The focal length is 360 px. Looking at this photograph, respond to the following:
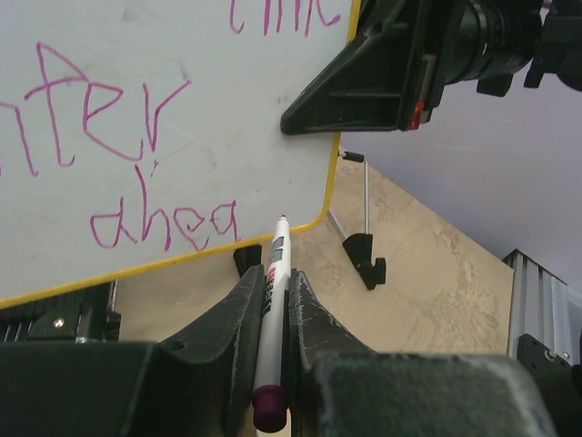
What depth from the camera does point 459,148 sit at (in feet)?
1.914

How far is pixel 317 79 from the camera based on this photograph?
22.1 cm

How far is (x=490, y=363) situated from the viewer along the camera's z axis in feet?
0.118

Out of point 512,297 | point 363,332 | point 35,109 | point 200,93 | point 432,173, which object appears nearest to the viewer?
point 35,109

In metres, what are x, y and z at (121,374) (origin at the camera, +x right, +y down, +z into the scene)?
(-0.016, 0.014, 0.032)

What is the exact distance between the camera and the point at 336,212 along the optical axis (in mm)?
499

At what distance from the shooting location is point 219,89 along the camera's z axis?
197 millimetres

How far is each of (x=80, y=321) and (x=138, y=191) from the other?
92mm

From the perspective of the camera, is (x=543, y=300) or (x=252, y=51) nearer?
(x=252, y=51)

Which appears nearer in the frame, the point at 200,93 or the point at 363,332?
the point at 200,93

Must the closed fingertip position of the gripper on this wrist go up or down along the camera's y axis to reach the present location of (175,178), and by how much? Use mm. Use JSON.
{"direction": "up", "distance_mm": 50}

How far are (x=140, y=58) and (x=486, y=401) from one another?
193mm

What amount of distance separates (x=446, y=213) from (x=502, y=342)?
0.257 meters

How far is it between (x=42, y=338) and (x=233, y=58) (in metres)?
0.195

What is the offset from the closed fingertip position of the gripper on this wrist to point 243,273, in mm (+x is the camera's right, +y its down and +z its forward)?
(-46, 28, 207)

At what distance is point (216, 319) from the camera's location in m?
0.088

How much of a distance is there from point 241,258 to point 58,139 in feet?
0.695

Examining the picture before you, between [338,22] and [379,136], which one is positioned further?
[379,136]

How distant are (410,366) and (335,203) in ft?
1.578

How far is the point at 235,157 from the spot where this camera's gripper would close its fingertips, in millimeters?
104

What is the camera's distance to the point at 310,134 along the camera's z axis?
24.3 cm

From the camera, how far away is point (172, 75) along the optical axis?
182 millimetres

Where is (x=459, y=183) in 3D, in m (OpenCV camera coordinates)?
(0.281, -0.065, 0.609)

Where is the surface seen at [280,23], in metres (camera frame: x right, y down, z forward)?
(-0.009, -0.109, 0.194)

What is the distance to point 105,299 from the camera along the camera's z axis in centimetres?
24.4

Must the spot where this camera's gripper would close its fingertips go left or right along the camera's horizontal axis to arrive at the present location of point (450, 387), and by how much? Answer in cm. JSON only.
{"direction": "right", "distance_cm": 2.3}

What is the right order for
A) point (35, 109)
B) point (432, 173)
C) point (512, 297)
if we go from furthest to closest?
point (432, 173)
point (512, 297)
point (35, 109)
